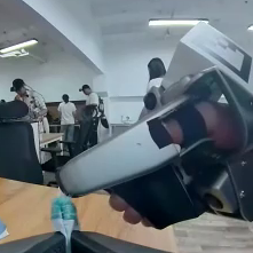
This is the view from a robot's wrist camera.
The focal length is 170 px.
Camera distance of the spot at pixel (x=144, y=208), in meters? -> Roughly 0.138 meters.
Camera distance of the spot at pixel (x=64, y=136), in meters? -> Roughly 2.423 meters.
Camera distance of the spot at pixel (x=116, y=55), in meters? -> Roughly 4.567 meters.
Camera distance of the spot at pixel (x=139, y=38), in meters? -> Roughly 4.524 meters.
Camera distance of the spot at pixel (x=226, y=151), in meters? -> Roughly 0.128 meters.
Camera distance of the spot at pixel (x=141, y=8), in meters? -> Roughly 3.582 meters.
